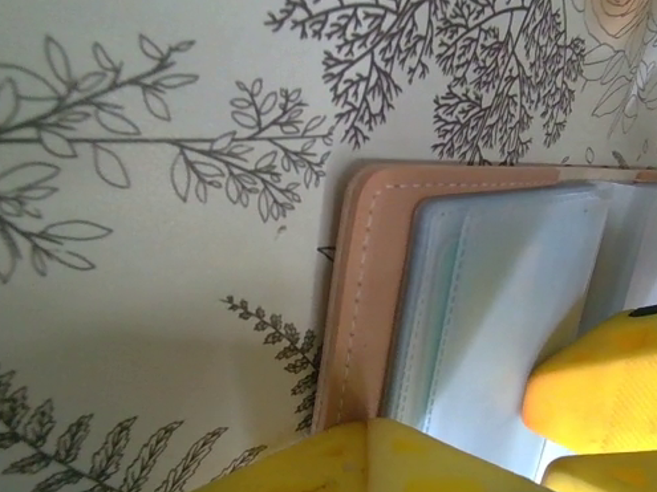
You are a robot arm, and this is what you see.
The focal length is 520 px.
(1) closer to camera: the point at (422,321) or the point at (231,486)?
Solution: the point at (231,486)
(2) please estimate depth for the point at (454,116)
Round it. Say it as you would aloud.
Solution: nine centimetres
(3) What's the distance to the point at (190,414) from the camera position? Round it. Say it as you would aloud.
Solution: seven centimetres
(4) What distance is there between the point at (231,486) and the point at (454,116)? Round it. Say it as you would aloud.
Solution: seven centimetres
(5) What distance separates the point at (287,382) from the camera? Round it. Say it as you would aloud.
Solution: eight centimetres
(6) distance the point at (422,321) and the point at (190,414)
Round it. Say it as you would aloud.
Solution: four centimetres
